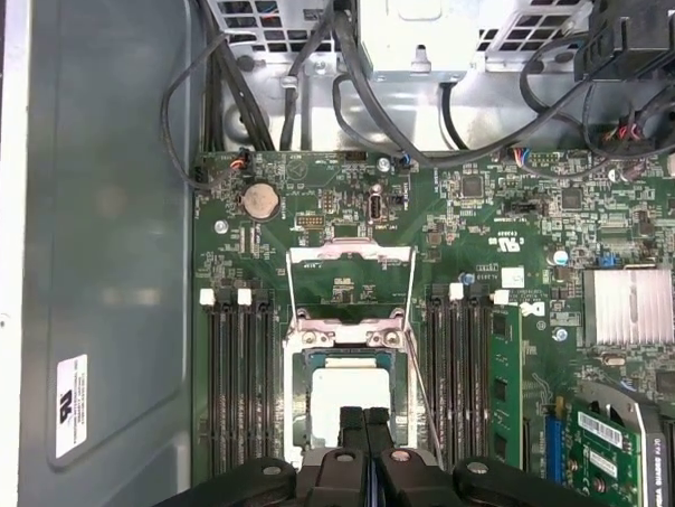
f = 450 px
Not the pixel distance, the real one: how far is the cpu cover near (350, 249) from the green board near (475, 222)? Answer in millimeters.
Roughly 74 millimeters.
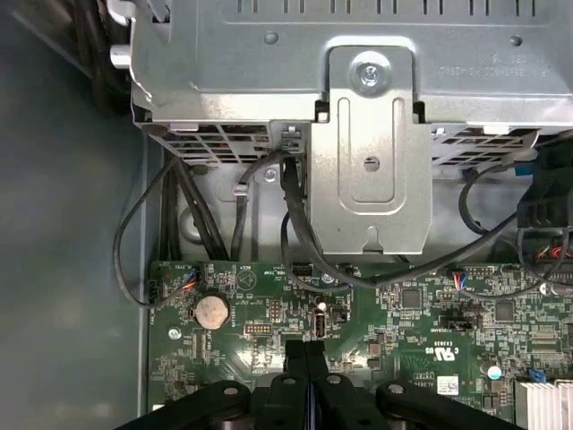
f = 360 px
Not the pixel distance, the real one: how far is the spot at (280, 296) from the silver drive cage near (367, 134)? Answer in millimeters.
Roughly 118 millimeters.
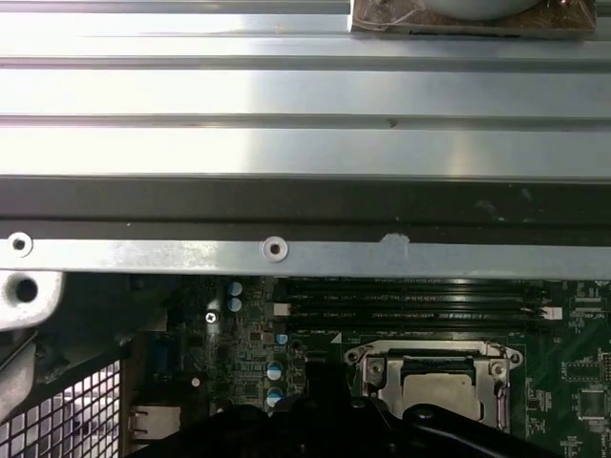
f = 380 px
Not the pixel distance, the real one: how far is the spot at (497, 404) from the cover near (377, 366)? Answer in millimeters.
Roughly 71 millimeters.
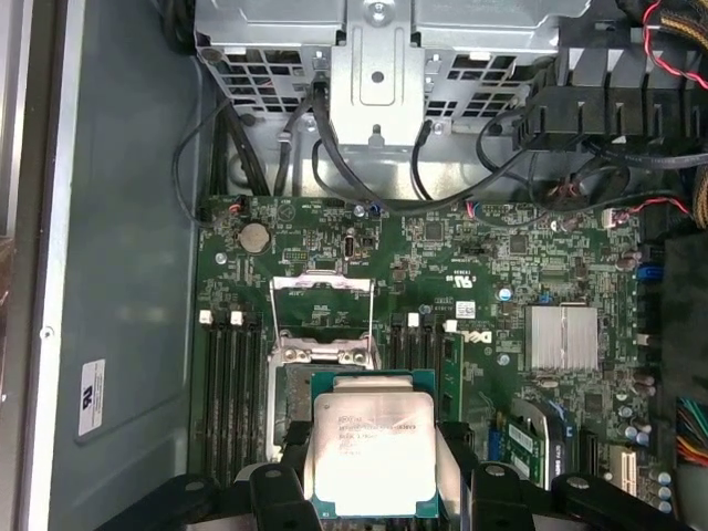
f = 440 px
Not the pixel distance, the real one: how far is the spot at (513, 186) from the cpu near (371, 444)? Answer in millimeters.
Roughly 230 millimeters.
